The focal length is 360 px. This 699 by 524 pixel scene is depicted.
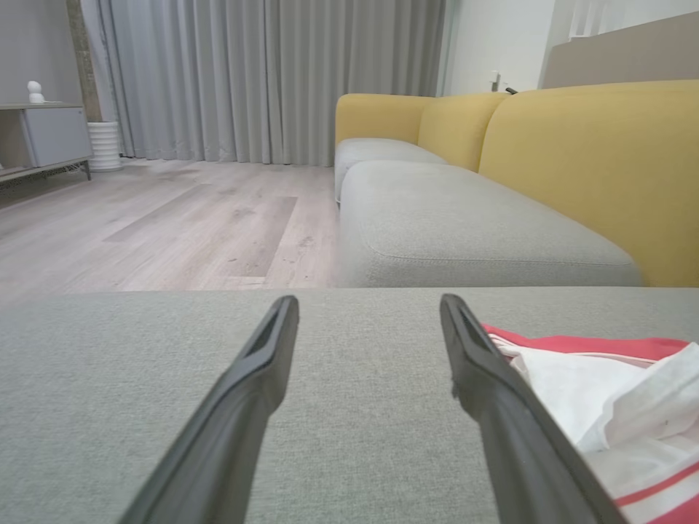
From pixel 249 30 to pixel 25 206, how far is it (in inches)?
90.13

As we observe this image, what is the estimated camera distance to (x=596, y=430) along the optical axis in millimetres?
185

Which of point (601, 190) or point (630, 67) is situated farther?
point (630, 67)

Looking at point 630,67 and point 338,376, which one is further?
point 630,67

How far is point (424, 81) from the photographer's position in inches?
132.53

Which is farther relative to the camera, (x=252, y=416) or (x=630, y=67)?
(x=630, y=67)

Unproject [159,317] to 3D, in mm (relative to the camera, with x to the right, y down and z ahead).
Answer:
(-176, 52, 334)

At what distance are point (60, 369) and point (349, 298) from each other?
0.247 m

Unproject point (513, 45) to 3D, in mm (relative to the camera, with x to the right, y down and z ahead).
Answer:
(884, -1170, 1893)

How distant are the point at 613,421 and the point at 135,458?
0.264 m

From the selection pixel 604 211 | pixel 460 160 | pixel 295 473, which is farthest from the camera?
pixel 460 160

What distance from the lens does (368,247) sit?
25.64 inches

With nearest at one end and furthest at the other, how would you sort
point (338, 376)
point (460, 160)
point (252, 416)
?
point (252, 416)
point (338, 376)
point (460, 160)

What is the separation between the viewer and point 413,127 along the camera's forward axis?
2.669 meters

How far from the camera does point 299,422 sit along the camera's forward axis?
21.2cm

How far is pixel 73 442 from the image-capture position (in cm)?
19.9

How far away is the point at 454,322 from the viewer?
93mm

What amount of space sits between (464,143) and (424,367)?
1670mm

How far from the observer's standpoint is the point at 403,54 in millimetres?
3279

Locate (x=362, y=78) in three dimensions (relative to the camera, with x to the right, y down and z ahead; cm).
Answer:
(11.9, -169.1, 333.8)

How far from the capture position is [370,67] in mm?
3309

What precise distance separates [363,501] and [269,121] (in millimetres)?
3661

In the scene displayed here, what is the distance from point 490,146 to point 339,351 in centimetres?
143.2
